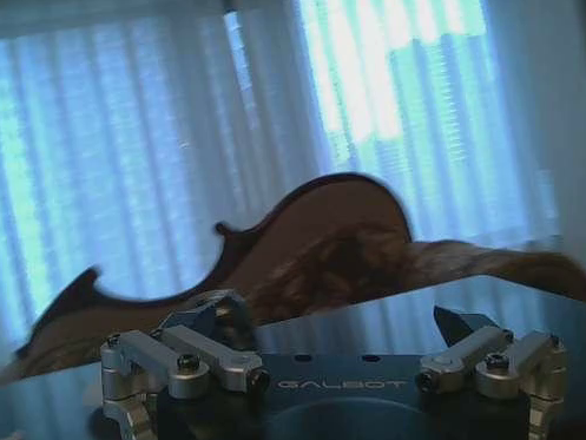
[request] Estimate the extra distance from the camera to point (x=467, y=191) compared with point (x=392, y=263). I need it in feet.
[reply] 3.3 feet
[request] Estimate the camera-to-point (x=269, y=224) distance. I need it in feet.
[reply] 6.5 feet
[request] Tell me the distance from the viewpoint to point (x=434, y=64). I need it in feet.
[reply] 8.9 feet
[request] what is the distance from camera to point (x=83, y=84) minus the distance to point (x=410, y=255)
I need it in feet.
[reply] 2.4 feet
